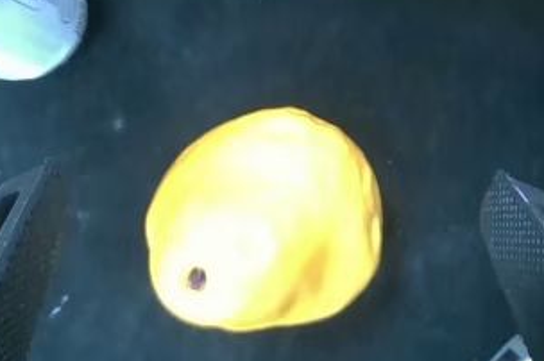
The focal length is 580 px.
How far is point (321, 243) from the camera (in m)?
0.147
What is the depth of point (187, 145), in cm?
20.5
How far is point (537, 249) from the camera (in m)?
0.104
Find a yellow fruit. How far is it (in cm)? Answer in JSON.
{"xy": [262, 220], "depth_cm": 13.6}
